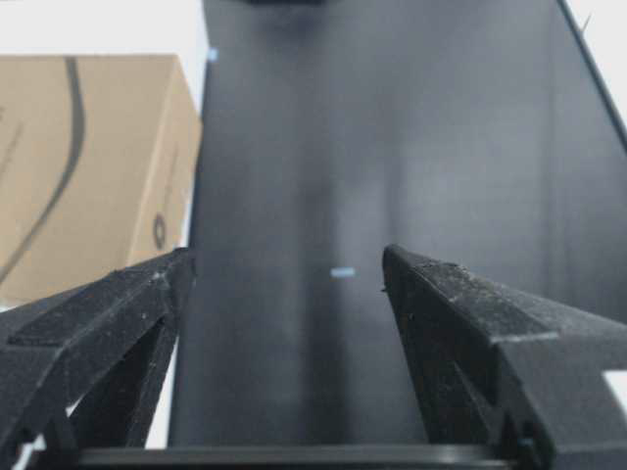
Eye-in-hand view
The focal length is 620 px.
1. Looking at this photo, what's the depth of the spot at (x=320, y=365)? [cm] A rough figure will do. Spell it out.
forty-nine centimetres
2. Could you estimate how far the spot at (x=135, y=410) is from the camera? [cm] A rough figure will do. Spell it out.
thirteen centimetres
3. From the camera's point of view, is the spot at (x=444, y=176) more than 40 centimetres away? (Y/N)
Y
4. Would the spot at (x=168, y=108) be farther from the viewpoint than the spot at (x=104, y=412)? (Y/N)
Y
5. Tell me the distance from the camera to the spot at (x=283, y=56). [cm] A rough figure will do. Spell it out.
seventy-five centimetres
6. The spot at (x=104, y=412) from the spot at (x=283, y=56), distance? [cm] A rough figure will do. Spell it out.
sixty-seven centimetres
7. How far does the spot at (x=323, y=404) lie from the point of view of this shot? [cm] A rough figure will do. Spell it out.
forty-seven centimetres
